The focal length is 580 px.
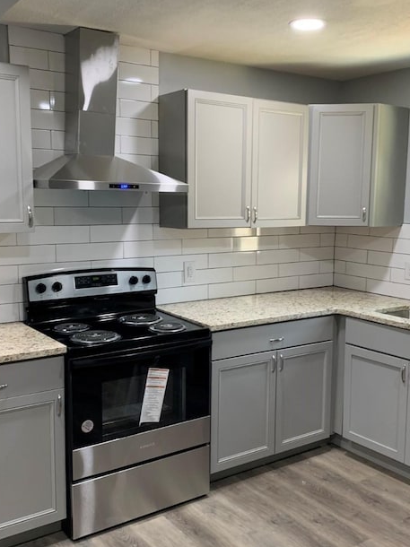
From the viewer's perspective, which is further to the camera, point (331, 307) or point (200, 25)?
point (331, 307)

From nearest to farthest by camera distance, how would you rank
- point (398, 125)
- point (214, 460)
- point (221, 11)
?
point (221, 11) → point (214, 460) → point (398, 125)

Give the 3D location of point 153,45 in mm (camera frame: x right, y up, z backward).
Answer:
(-276, 1232, -3167)

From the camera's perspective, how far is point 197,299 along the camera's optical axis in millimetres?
3610

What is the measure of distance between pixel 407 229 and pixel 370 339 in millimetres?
870

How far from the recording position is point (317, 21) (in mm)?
2690

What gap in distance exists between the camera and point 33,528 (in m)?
2.58

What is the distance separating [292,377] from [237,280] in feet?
2.53

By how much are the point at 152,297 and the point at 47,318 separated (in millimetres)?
616

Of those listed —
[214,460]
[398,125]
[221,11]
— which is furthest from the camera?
[398,125]

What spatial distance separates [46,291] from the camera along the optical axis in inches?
118

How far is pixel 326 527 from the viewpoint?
2.73m

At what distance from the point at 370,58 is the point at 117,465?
2.66 m

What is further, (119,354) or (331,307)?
(331,307)

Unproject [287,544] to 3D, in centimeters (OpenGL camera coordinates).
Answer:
(37, -121, -259)

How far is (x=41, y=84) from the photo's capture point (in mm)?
2944

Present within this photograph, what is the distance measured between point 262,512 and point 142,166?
6.21 feet

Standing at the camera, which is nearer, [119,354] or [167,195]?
[119,354]

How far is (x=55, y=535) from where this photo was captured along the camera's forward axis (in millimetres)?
2674

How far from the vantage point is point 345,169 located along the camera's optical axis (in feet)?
11.9

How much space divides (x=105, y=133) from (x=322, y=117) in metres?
1.41

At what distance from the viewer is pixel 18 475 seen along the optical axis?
2.49 metres

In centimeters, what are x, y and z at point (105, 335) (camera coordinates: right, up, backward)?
(-47, -29, -276)
